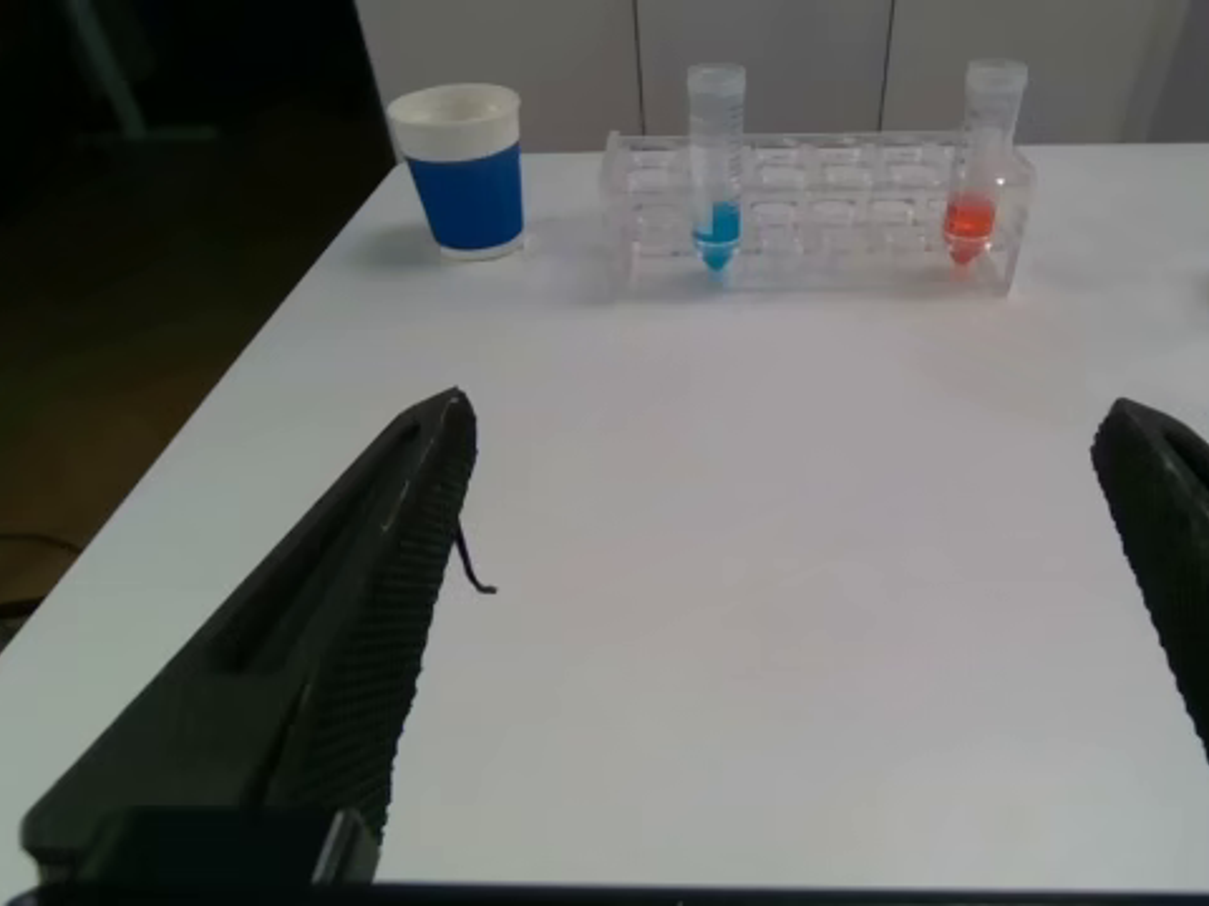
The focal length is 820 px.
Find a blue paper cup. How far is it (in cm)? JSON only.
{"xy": [457, 127], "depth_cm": 46.3}
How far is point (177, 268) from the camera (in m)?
2.215
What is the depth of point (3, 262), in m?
2.242
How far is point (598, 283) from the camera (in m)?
0.497
